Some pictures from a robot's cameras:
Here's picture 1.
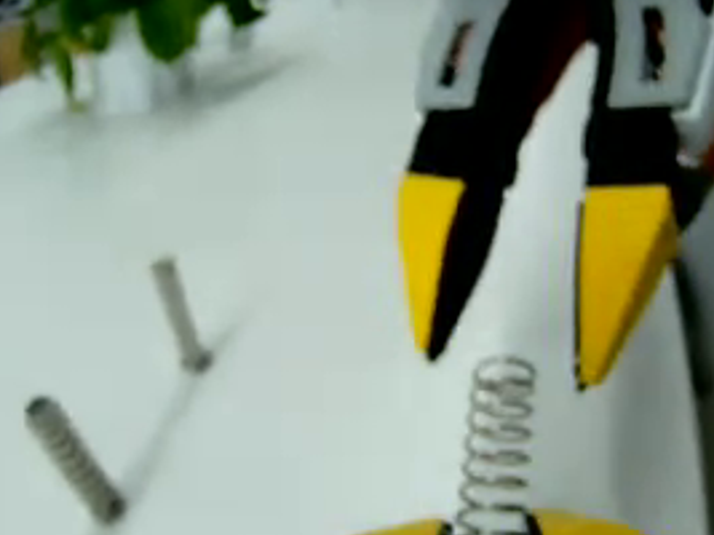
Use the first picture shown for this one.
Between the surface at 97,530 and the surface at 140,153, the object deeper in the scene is the surface at 140,153.
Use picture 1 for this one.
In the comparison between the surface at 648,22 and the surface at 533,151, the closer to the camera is the surface at 648,22.
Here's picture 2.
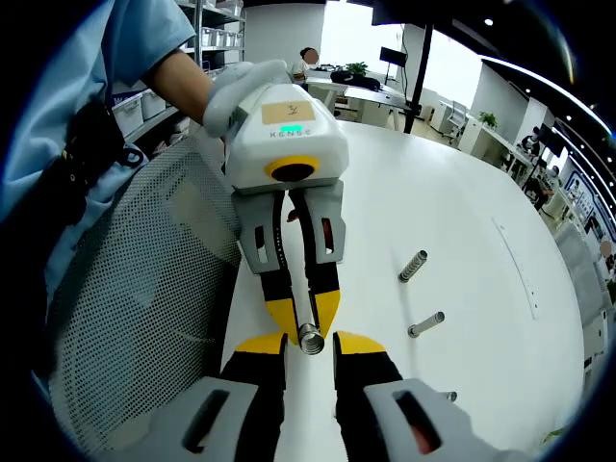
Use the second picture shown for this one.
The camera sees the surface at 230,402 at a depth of 0.045 m.
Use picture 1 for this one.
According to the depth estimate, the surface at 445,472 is 0.198 m from the camera.
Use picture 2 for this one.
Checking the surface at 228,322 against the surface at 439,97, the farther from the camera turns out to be the surface at 439,97.
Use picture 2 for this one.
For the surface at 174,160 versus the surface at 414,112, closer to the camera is the surface at 174,160.
